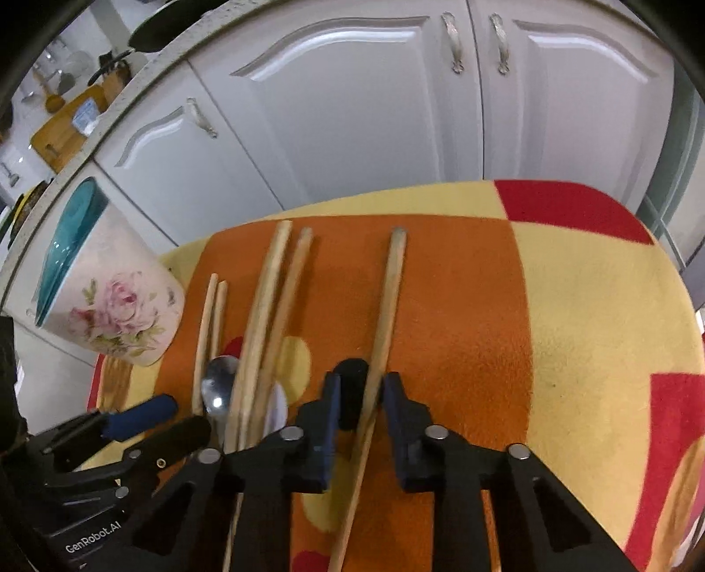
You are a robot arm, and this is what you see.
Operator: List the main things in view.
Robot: A black gripper, wooden chopsticks, a spoon, a floral cup, a colorful tablecloth and white cabinets are in view.
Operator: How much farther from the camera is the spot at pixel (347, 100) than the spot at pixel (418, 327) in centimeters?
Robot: 20.3 cm
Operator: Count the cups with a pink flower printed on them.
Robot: One
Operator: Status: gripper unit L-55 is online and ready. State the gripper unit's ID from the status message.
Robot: L-55
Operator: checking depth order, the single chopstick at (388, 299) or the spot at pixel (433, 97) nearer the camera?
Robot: the single chopstick at (388, 299)
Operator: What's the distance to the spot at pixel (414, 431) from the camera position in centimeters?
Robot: 8.2 cm
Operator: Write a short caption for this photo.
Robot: Robot gripper reaching for a chopstick
